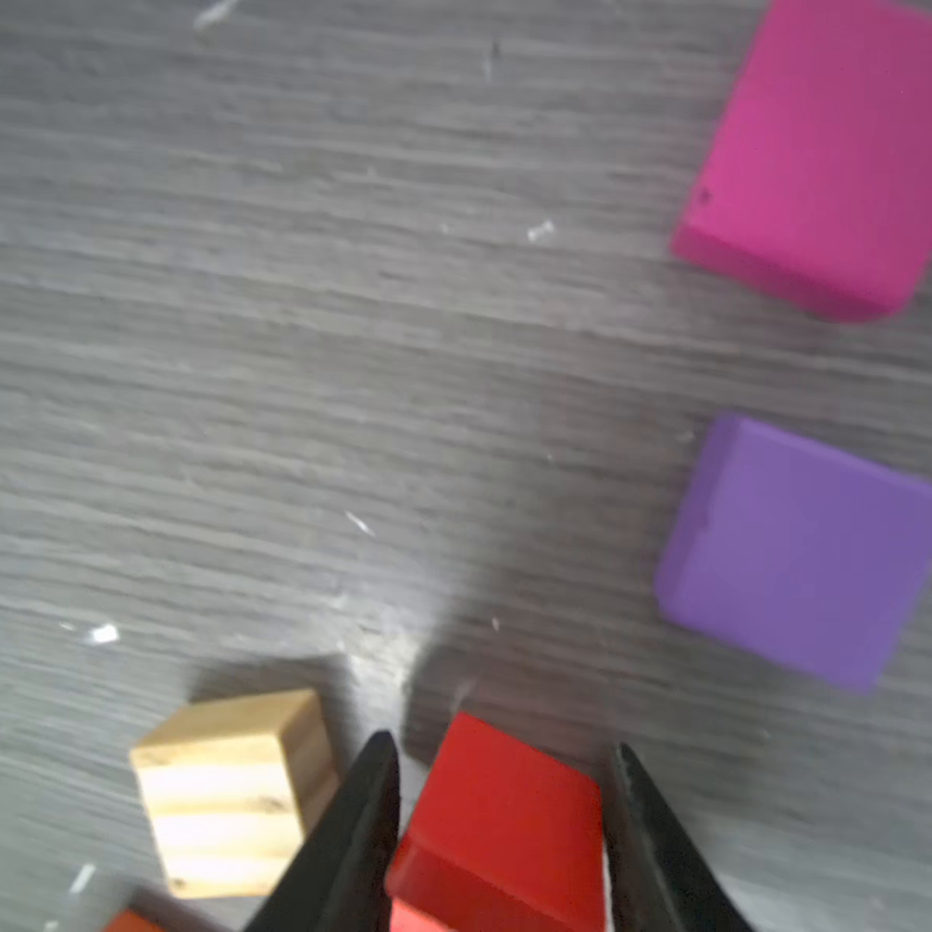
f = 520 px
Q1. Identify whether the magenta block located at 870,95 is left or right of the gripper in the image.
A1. Right

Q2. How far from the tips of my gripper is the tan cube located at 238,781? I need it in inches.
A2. 2 inches

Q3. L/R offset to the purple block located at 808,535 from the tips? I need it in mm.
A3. Right 41 millimetres

